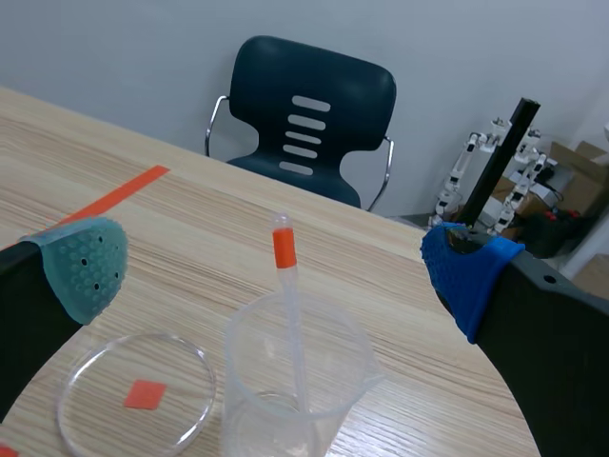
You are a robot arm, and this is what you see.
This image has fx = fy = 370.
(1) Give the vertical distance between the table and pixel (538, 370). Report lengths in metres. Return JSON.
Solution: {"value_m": 0.192}
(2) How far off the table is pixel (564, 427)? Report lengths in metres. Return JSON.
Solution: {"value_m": 0.188}
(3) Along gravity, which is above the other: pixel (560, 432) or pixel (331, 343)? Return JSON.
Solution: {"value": "pixel (560, 432)"}
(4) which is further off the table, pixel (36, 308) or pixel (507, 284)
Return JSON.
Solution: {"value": "pixel (507, 284)"}
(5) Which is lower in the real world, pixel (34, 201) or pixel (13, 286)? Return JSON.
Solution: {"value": "pixel (34, 201)"}
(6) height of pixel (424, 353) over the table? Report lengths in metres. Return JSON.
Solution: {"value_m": 0.000}
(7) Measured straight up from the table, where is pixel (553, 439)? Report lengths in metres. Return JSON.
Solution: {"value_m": 0.183}
